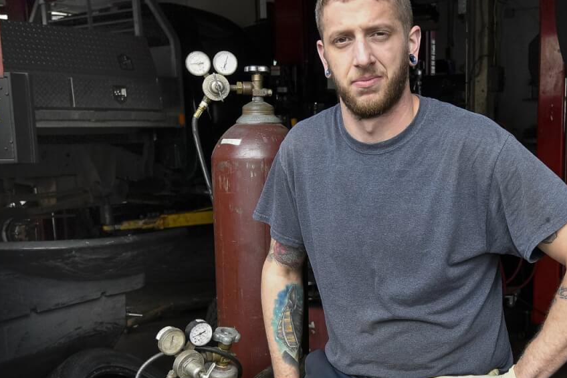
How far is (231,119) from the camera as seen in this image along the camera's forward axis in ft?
19.6

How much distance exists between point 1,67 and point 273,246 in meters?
0.67

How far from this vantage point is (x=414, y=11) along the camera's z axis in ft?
24.8

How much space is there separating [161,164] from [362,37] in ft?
12.5

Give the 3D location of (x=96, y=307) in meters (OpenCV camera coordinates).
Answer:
(-0.70, 0.47, 3.06)

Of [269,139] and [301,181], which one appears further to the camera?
[269,139]

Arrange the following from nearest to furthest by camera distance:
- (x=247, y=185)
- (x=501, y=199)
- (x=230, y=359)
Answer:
(x=501, y=199), (x=230, y=359), (x=247, y=185)

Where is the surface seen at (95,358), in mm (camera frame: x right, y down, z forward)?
(-584, 549, 2511)

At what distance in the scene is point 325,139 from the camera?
1.55 metres

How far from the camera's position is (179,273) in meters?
4.83

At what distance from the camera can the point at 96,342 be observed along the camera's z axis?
314cm

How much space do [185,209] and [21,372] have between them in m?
2.01

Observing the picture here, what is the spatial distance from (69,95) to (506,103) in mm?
5872

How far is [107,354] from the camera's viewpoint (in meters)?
2.57

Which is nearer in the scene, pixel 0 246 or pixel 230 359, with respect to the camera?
pixel 230 359

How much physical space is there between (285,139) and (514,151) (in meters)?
0.53

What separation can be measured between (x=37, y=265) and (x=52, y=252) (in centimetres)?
7

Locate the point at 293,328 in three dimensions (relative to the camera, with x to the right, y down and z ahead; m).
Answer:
(0.03, 0.32, 1.71)

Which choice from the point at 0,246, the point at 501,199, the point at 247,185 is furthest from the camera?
the point at 0,246

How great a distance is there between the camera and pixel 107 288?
3078 millimetres

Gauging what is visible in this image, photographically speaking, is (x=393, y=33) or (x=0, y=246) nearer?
(x=393, y=33)

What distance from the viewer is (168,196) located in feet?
16.5

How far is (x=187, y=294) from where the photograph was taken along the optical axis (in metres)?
5.53
